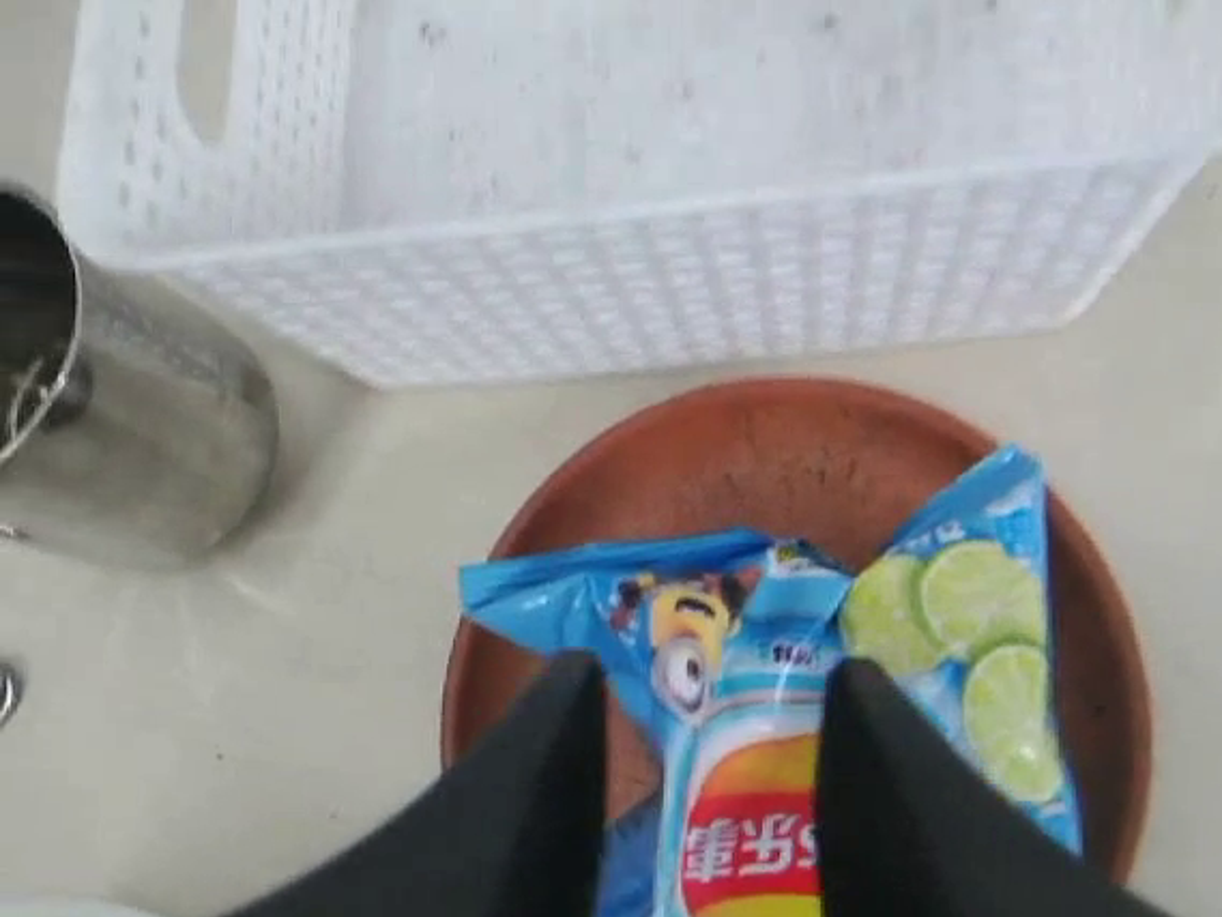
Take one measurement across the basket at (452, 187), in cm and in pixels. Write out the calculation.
Physical size ≈ 19.8 cm
Opposite edges: (59, 190), (1180, 190)
Size in pixels = 1180 − 59 = 1121 px
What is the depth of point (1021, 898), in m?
0.071
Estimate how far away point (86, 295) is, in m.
0.202
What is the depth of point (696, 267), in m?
0.208
